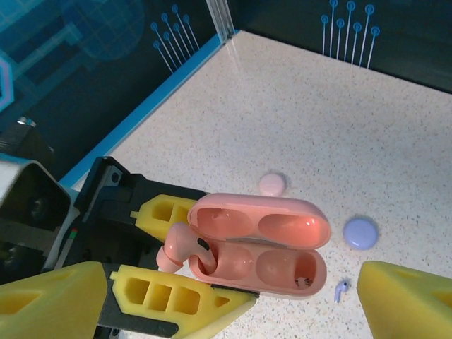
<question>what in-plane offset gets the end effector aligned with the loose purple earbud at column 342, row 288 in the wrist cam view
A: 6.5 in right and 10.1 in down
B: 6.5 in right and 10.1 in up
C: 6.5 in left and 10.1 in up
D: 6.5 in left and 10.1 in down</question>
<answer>A</answer>
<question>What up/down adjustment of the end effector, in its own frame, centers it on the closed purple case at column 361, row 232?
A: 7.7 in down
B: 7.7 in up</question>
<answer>A</answer>
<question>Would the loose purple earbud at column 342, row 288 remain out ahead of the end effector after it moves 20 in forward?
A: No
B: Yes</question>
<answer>A</answer>
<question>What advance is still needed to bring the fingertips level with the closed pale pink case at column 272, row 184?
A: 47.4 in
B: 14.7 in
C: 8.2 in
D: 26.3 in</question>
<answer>B</answer>
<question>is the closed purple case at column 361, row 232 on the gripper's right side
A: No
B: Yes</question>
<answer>B</answer>
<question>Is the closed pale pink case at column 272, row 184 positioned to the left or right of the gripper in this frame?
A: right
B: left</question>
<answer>A</answer>
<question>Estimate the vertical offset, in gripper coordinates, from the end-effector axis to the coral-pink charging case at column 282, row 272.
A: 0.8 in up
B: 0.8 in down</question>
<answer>B</answer>
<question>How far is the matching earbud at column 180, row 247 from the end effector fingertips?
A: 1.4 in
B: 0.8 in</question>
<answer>A</answer>
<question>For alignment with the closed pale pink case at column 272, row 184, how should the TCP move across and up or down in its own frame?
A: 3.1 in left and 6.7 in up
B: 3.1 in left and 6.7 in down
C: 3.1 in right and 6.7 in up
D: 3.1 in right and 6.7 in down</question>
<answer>D</answer>
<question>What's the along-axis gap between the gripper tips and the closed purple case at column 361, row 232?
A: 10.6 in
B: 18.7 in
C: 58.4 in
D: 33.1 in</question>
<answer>A</answer>
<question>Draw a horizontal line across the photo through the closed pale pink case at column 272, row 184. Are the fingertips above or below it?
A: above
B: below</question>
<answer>B</answer>
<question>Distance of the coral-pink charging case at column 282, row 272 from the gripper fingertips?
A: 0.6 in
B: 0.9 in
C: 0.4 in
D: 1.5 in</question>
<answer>D</answer>
